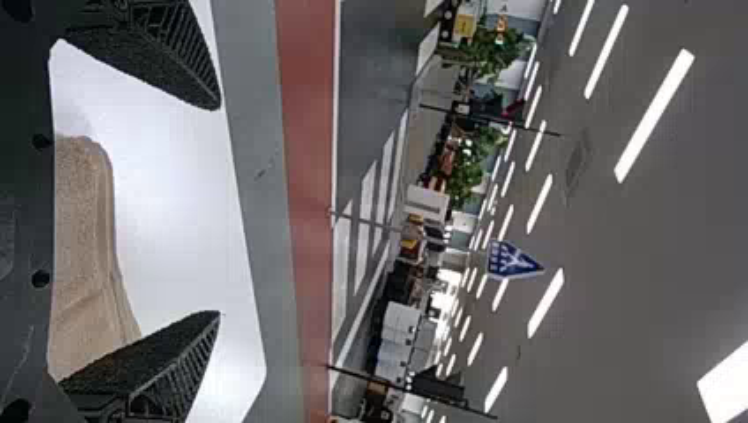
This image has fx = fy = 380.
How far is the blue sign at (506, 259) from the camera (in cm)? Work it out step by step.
Physical span ≈ 42.3 cm
Edges: (487, 259), (535, 259)
Span in the image = 535 − 487 = 48 px
Depth = focal length × physical span ÷ span in the image = 380 × 42.3 ÷ 48 = 334.9 cm
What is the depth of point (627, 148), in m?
3.90
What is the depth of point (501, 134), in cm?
1300.9
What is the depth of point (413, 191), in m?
8.14
